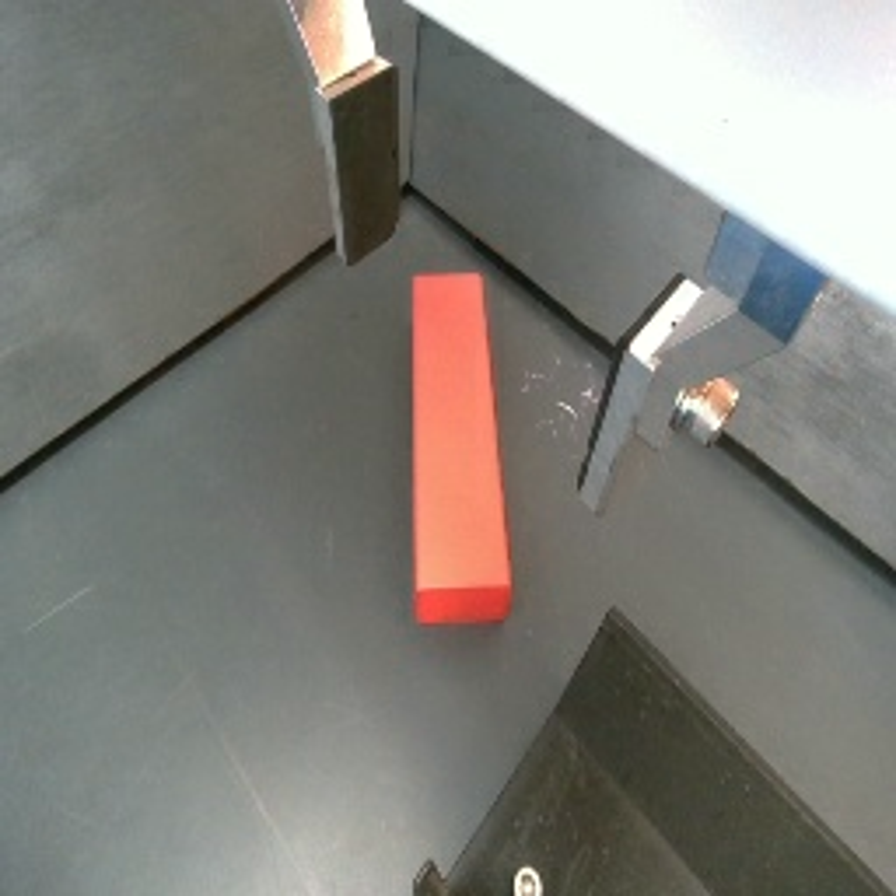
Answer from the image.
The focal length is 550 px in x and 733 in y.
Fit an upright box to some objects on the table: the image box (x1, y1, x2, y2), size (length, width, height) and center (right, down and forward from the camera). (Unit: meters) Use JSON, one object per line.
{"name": "red rectangular block", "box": [413, 273, 511, 623], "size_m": [0.151, 0.040, 0.026], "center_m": [0.003, -0.005, 0.280]}

